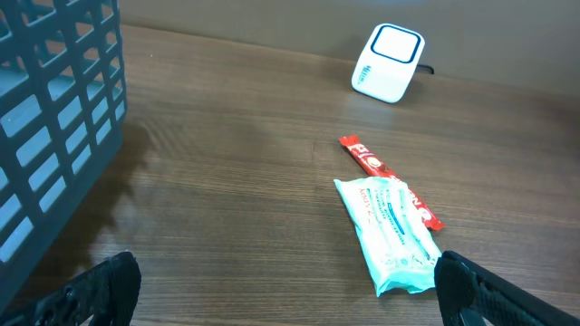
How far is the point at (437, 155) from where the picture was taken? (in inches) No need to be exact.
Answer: 16 in.
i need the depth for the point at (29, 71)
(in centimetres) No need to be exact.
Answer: 16 cm.
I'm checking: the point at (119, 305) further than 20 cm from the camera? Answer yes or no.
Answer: No.
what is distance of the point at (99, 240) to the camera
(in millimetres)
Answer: 240 mm.
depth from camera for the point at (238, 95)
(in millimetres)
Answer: 435 mm.
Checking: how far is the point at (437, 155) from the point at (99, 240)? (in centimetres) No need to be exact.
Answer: 41 cm.
